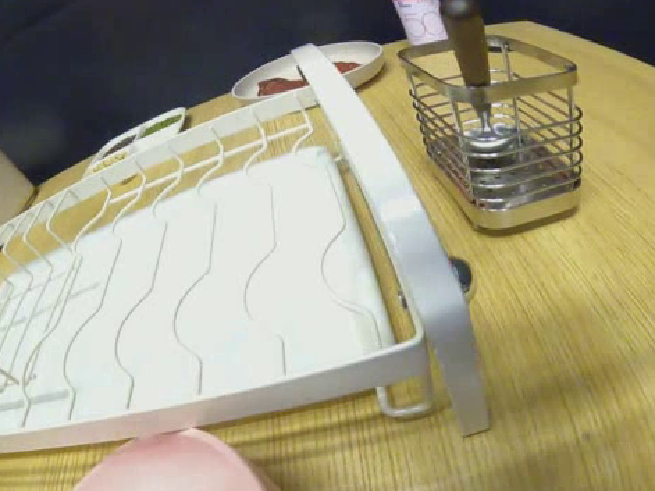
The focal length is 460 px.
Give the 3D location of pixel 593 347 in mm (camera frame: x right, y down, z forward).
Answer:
(122, 45, 176)

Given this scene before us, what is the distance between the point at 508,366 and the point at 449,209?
0.414ft

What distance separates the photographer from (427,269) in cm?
10.9

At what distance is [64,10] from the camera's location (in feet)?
1.743

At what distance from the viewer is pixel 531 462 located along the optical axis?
0.475 ft

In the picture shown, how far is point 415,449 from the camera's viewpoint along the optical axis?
16.2 cm

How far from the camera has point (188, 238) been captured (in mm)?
327

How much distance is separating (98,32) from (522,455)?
764 millimetres

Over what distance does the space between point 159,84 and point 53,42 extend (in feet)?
0.662

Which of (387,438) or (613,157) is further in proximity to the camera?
(613,157)

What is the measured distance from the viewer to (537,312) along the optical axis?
199mm

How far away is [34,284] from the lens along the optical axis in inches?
13.94

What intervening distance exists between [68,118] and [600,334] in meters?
0.795

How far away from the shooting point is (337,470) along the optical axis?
0.162 metres

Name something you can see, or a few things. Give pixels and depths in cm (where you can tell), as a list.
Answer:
- white dish rack [180, 295]: 28.4 cm
- wire basket [497, 142]
- spoon [470, 52]
- shallow dish [365, 57]

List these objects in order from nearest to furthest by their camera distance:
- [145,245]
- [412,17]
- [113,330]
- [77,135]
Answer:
[113,330] → [145,245] → [412,17] → [77,135]

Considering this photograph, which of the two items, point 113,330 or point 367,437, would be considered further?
point 113,330

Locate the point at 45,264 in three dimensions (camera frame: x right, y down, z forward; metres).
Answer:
(-0.264, 0.011, 0.372)
